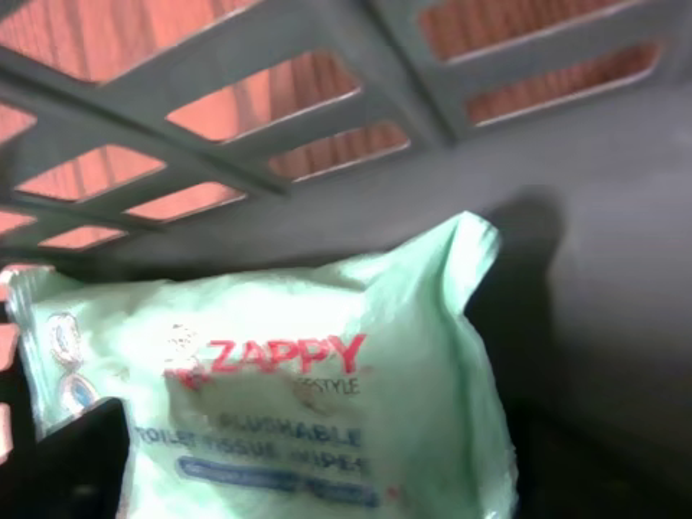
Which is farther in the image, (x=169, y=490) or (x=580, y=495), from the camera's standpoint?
(x=169, y=490)

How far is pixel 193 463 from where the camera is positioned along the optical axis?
9.7cm

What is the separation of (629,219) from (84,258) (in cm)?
13.1

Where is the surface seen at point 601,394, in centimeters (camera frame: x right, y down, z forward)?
(4.6, 2.4, 8.7)

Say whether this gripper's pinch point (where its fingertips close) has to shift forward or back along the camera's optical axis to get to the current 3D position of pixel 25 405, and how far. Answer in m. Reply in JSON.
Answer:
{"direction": "forward", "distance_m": 0.043}

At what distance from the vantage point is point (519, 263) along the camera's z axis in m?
0.09

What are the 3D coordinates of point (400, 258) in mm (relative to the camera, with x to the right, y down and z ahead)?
(9, 0, 81)

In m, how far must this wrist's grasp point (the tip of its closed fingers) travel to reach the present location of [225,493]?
0.02

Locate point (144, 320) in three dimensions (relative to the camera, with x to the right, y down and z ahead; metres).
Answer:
(-0.043, 0.013, 0.097)

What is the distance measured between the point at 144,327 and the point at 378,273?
52 mm

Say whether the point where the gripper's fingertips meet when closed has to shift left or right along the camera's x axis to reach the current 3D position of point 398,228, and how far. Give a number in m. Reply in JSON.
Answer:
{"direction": "right", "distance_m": 0.018}

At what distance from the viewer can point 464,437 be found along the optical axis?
0.08m

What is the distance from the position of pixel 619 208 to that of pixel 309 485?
7.6 cm

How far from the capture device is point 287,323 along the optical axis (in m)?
0.09

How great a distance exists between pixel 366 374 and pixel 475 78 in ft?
0.16

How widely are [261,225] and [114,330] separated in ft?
0.13

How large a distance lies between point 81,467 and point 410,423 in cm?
5.7

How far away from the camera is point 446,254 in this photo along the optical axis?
0.08m

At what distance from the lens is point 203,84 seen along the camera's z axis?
2.30 inches

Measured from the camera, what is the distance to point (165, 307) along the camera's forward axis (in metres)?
0.10

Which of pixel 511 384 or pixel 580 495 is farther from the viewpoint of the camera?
pixel 511 384

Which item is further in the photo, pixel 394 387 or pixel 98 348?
pixel 98 348

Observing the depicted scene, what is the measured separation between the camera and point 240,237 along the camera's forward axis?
0.371 ft

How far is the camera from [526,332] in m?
0.09

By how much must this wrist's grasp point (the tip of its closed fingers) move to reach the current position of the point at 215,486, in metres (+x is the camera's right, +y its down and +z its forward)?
(-0.021, 0.014, 0.002)
